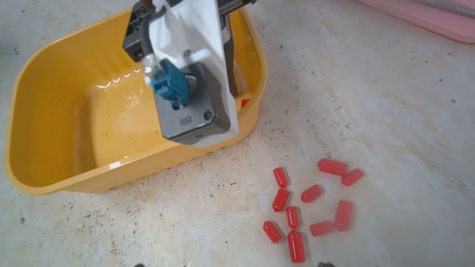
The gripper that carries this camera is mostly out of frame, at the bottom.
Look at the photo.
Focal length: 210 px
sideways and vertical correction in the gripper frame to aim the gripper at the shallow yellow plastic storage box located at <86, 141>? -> 18.2 centimeters left; 2.3 centimeters down.
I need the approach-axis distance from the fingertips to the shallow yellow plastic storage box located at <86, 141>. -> 16.8 centimeters.
